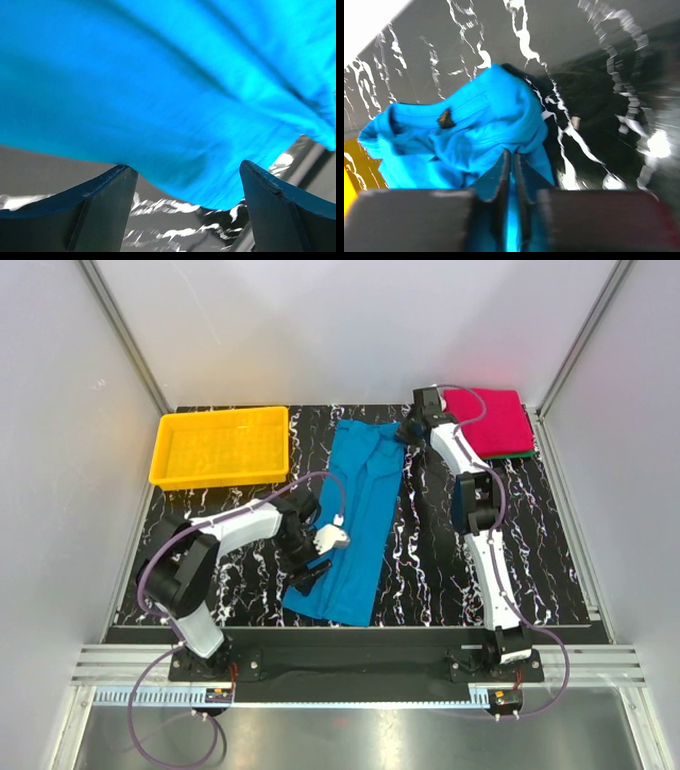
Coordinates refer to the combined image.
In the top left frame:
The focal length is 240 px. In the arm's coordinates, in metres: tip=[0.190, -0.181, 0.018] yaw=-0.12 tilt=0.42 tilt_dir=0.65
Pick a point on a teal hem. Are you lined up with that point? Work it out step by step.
Teal hem: pixel (223, 204)
Spot straight below the gripper: (183, 158)
Error right in the picture ~ 0.035 m
Error up in the picture ~ -0.055 m
Picture right, in the arm's axes = (cos(yaw), sin(yaw)) = (cos(-0.12), sin(-0.12)) = (0.993, -0.120)
Picture up, in the arm's axes = (-sin(yaw), cos(yaw)) = (0.120, 0.993)
Move = error right * picture right + error up * picture up = 0.035 * (0.993, -0.120) + (-0.055) * (0.120, 0.993) = (0.028, -0.059) m
Target = tip + move = (0.190, -0.181) + (0.028, -0.059) = (0.218, -0.240) m
Length of the move = sqrt(0.028**2 + (-0.059)**2) = 0.065 m
Lined up (within 0.02 m)? 0.065 >= 0.02, so no
